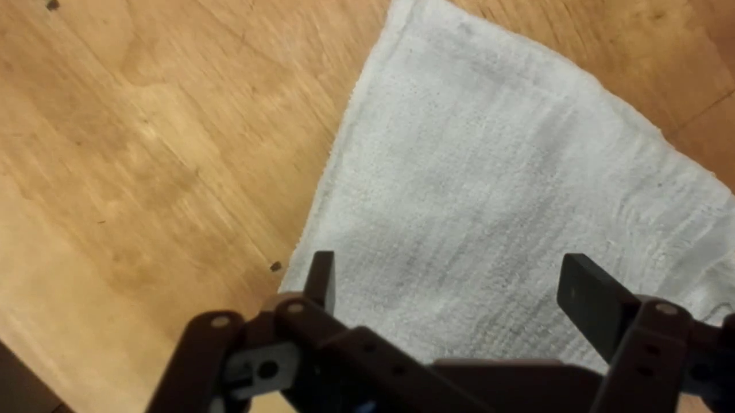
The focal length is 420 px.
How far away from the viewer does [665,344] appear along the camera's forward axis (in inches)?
3.66

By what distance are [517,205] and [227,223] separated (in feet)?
0.471

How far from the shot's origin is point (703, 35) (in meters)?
0.192

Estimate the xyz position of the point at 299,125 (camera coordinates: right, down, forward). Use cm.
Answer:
(-3.4, -4.0, 20.4)

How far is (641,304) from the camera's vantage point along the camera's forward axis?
12.0 centimetres

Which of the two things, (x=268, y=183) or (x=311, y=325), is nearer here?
(x=311, y=325)

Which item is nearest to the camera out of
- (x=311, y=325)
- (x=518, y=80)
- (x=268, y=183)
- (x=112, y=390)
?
(x=311, y=325)

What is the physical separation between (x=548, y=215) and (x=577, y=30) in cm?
8.6

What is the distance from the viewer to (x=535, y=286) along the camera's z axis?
0.205 m

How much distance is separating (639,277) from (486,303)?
75mm

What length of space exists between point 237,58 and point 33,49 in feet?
0.315

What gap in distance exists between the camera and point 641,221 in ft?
0.650

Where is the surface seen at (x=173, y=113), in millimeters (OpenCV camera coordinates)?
(-95, -46, 204)

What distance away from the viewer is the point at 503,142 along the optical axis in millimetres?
195

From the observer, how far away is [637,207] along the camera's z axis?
0.645 feet

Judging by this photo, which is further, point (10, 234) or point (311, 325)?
point (10, 234)

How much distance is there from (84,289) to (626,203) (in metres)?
0.276

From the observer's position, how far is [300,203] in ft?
0.695

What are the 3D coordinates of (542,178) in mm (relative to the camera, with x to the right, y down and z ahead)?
(81, -14, 198)

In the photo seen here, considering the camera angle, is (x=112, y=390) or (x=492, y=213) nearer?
(x=492, y=213)

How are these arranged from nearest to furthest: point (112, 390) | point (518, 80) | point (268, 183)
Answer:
point (518, 80) → point (268, 183) → point (112, 390)

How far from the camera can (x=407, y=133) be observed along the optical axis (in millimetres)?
196

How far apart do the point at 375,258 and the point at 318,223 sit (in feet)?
0.109
